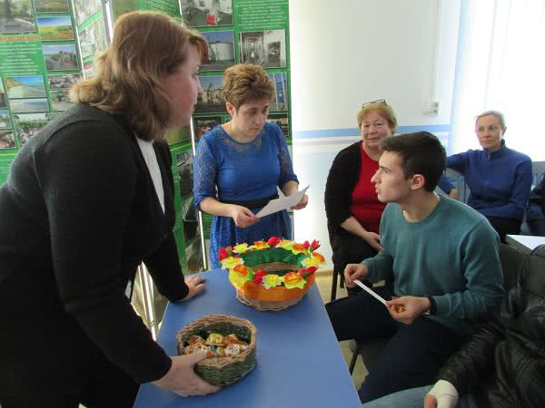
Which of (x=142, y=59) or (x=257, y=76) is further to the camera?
(x=257, y=76)

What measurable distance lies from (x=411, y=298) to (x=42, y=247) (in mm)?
1085

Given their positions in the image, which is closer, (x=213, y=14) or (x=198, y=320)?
(x=198, y=320)

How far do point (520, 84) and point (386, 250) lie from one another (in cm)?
237

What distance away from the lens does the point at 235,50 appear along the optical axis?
2.57 m

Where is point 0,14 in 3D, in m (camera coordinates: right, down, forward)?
(-1.40, -0.98, 1.98)

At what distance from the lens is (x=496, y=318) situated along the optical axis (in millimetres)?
1218

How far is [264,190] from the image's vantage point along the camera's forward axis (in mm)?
1980

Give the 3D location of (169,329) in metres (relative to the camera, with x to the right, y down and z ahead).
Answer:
(-0.30, 0.36, 1.11)

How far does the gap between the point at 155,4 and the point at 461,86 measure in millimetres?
2346

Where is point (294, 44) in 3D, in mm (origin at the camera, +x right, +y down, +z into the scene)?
(169, -1210, 2912)

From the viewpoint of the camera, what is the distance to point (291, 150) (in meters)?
2.84

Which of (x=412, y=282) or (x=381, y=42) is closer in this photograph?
(x=412, y=282)

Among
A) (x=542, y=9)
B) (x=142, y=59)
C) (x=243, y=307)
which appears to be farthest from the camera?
(x=542, y=9)

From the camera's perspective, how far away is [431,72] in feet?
9.96

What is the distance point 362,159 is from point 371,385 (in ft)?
4.77

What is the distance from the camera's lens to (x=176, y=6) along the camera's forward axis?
2.49 metres

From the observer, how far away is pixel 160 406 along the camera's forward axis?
0.84 m

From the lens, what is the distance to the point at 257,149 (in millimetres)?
1925

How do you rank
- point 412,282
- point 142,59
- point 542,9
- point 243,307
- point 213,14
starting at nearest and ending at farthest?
point 142,59 → point 243,307 → point 412,282 → point 213,14 → point 542,9

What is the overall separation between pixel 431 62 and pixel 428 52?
0.08 m

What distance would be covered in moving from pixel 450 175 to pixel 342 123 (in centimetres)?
93

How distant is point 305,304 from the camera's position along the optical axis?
1.22 meters
